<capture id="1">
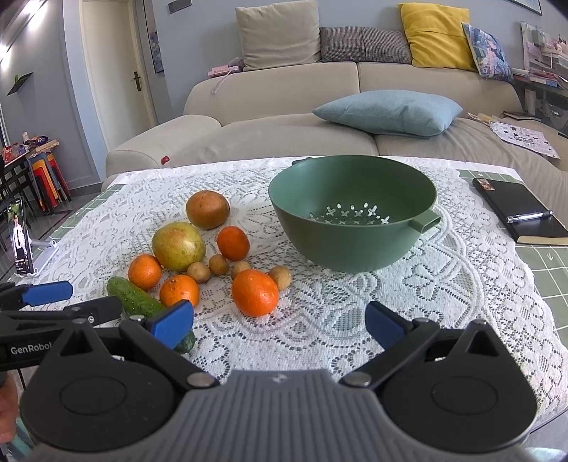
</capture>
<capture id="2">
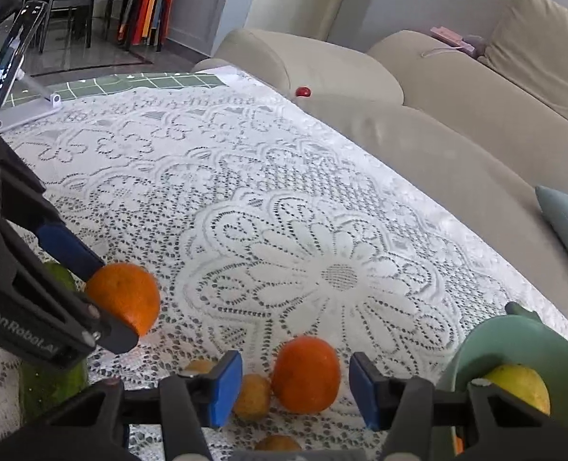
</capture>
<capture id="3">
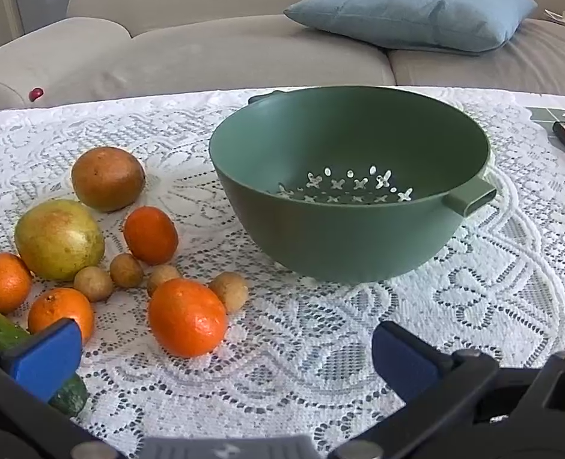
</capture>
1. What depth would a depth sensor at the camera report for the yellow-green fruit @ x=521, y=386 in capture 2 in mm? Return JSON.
{"estimate_mm": 170}
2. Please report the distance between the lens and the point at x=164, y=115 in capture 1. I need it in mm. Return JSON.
{"estimate_mm": 2628}
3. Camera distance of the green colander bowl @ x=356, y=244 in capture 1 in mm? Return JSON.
{"estimate_mm": 234}
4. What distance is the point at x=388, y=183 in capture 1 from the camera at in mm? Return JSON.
{"estimate_mm": 347}
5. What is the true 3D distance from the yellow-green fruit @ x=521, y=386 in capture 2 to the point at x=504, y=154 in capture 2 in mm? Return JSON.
{"estimate_mm": 1055}
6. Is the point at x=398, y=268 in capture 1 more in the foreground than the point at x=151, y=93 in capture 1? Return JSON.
{"estimate": true}
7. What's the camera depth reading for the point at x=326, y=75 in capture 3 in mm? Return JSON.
{"estimate_mm": 698}
